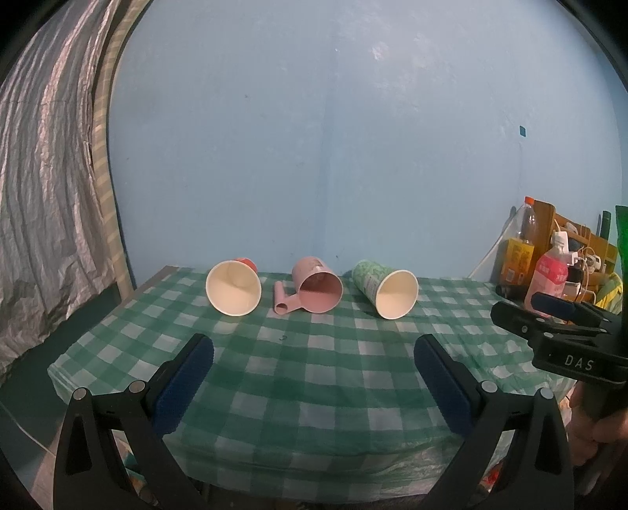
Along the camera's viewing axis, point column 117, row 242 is 43.1 centimetres out.
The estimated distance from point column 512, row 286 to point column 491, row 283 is 8.4 centimetres.
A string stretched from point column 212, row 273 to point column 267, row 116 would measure 32.9 centimetres.
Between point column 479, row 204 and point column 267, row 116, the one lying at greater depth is point column 479, row 204.
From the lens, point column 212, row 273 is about 34.2 centimetres away.
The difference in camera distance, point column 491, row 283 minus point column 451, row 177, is 7.9 centimetres.
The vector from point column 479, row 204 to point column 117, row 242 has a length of 89.0 centimetres.
